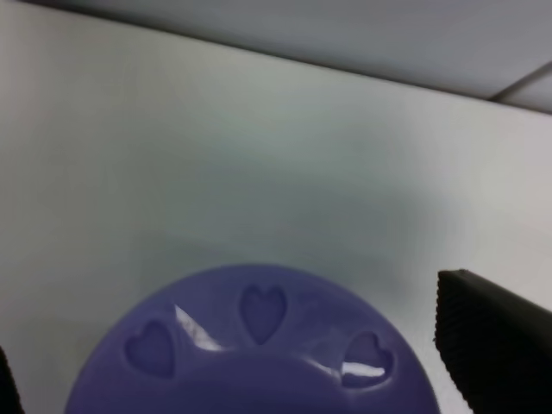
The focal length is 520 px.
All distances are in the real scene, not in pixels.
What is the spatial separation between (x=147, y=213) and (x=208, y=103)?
43 mm

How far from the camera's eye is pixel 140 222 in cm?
17.5

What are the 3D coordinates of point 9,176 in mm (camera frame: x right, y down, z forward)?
(-89, -10, 177)

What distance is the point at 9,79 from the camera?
0.182 metres

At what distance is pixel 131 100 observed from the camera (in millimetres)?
180

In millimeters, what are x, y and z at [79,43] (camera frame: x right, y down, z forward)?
(-69, -57, 185)

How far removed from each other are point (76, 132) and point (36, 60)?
0.029 m

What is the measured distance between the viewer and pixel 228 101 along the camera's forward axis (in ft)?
0.599

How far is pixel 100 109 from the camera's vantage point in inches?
7.06

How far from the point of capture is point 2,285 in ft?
0.564

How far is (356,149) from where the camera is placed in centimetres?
18.2

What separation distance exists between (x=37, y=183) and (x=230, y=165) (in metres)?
0.064

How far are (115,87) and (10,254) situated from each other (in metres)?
0.065

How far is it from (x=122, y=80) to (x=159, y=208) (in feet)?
0.152

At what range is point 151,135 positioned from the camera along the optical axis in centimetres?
17.8

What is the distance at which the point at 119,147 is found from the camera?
6.99 inches

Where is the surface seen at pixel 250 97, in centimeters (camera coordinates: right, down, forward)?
(-1.0, -3.8, 18.4)
